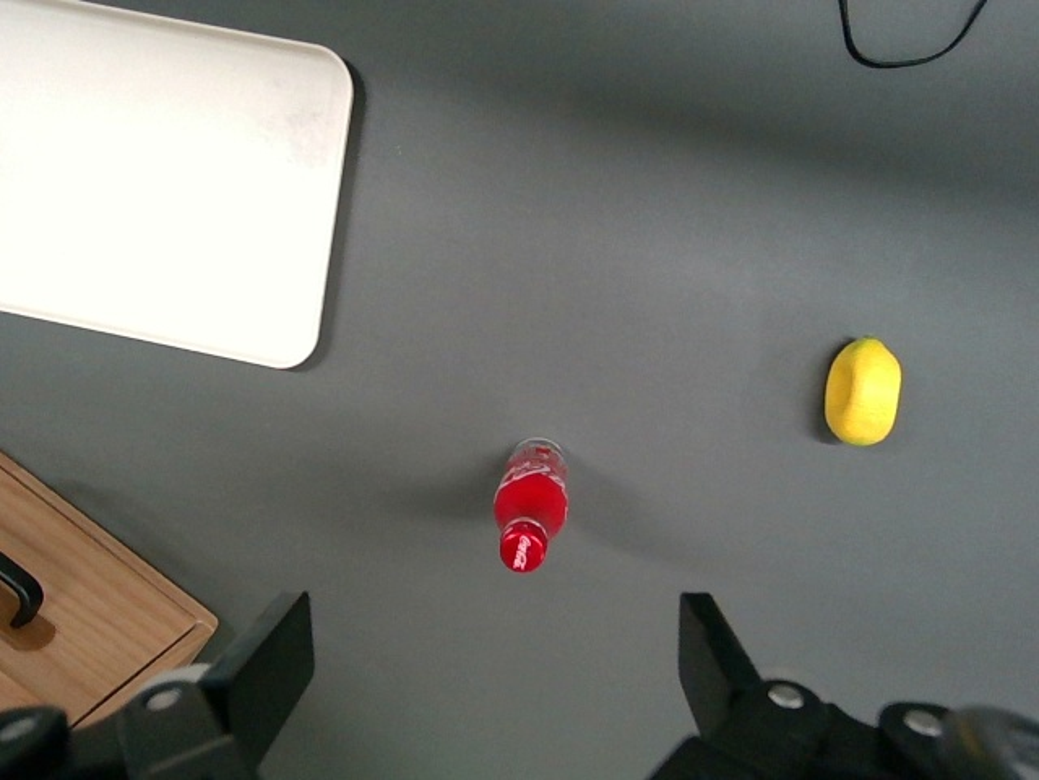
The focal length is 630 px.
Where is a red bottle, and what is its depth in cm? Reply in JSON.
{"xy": [531, 504], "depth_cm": 40.8}
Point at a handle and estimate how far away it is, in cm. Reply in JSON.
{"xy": [17, 577], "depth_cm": 45.8}
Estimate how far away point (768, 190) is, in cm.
50.9
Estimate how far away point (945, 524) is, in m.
0.540
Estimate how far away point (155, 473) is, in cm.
57.9
